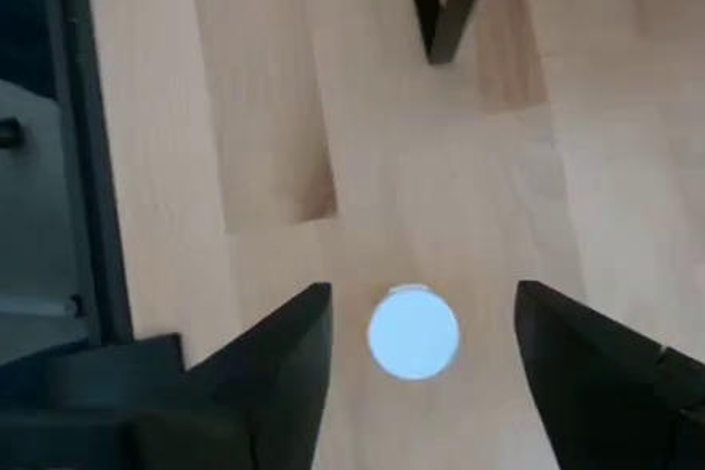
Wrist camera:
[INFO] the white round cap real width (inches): 1.0
